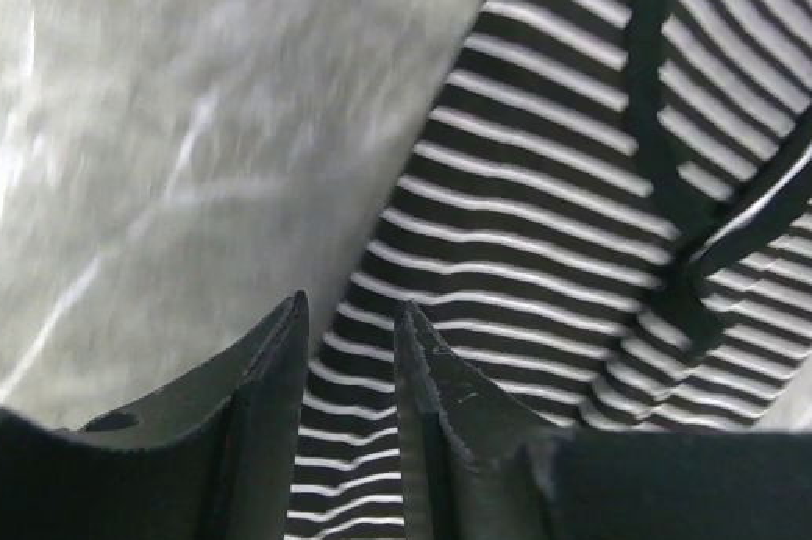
Query: How far sideways must you move the gripper to be aligned with the striped cloth at [628, 223] in meters? Format: JSON Positive means left.
Result: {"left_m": -0.086}
Query: How far ahead of the fingertips is the striped cloth at [628, 223], measured along the gripper's pointing direction in meters? Format: JSON
Result: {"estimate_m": 0.046}
